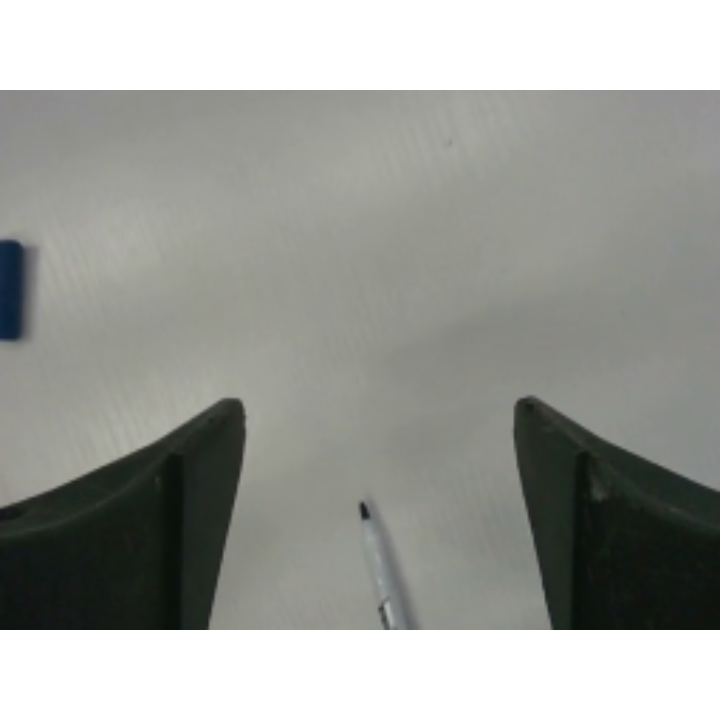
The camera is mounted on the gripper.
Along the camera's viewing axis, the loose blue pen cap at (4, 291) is 23.5 centimetres out.
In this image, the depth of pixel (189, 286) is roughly 23.4 centimetres.
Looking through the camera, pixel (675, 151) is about 21.1 centimetres away.
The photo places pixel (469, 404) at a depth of 22.4 centimetres.
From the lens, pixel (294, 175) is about 22.7 centimetres away.
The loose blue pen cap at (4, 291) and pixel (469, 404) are 19.7 centimetres apart.
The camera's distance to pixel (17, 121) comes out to 23.9 centimetres.
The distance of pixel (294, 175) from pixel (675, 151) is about 15.2 centimetres.
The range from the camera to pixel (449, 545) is 22.7 centimetres.
